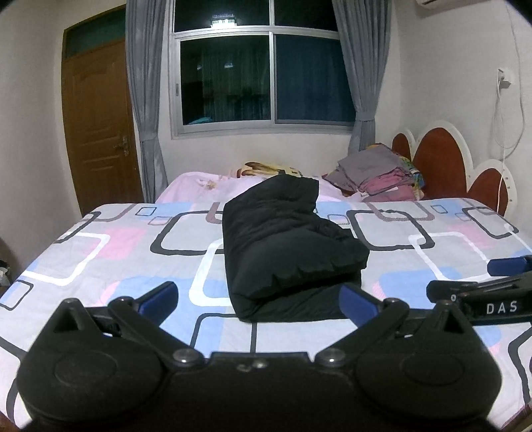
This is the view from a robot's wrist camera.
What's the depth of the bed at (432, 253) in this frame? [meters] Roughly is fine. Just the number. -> 0.6
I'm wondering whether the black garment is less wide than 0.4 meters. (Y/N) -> Y
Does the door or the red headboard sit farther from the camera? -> door
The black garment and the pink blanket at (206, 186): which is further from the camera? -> pink blanket
